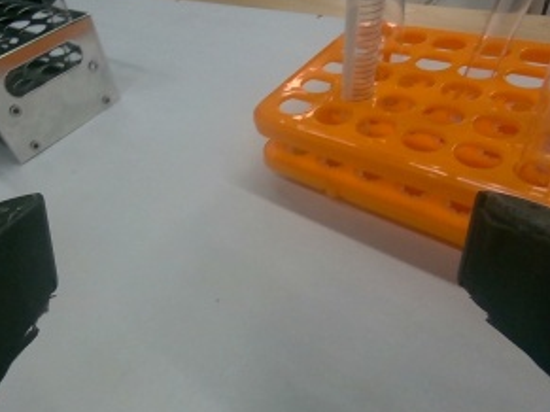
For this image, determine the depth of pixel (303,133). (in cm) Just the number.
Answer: 20.8
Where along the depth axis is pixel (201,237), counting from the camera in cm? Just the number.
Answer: 22.5
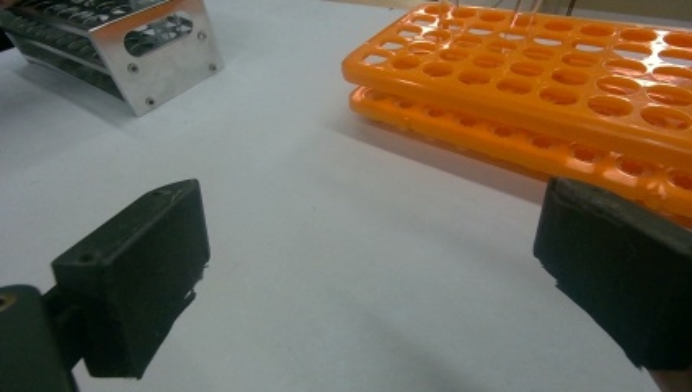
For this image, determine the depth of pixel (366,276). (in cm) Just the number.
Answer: 17.4
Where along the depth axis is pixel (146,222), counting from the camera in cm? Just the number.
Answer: 6.7
